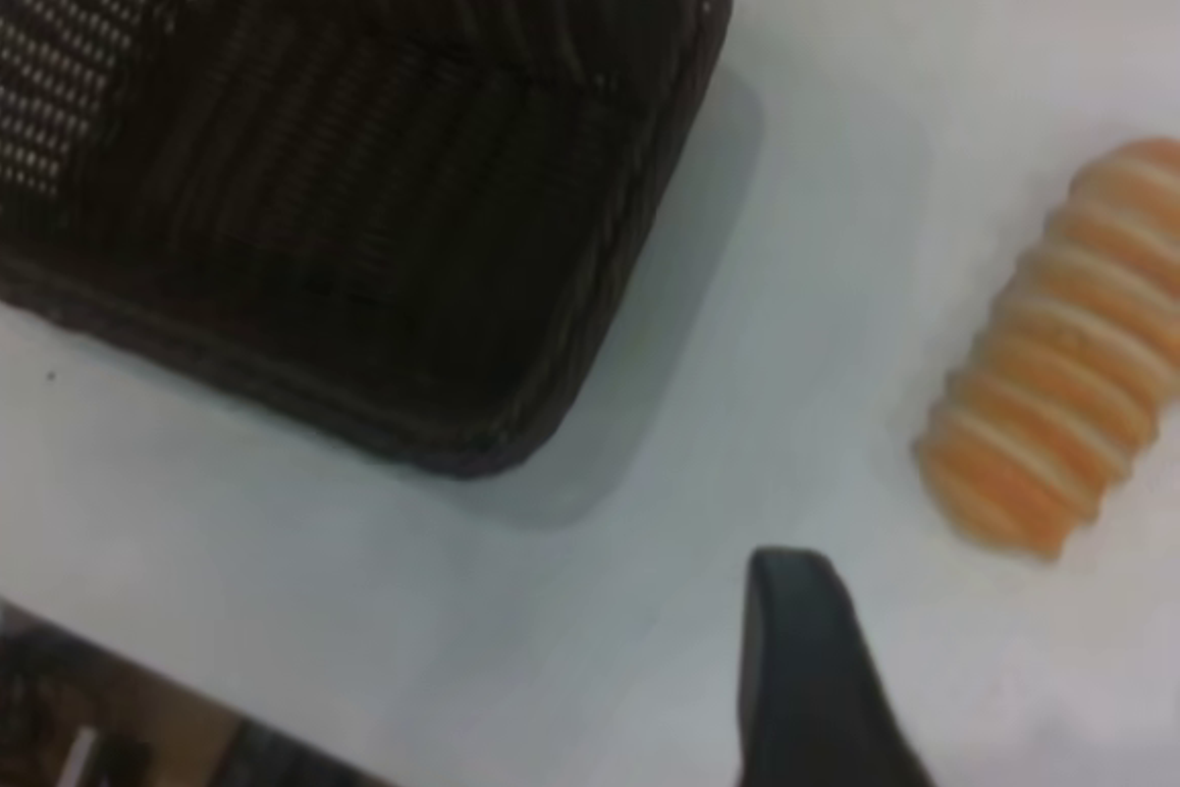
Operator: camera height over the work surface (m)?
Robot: The camera is at 0.449 m.
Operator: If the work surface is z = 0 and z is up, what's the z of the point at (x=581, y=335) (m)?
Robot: It's 0.078 m up.
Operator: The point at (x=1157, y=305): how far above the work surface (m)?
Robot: Its height is 0.039 m.
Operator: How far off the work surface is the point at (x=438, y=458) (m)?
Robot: It's 0.092 m up.
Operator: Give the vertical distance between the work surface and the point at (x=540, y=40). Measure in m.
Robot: It's 0.034 m up.
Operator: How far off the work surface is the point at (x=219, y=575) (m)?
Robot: It's 0.000 m up.
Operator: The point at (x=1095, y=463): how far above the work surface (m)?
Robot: Its height is 0.036 m.
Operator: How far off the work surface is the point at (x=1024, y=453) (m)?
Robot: Its height is 0.040 m.
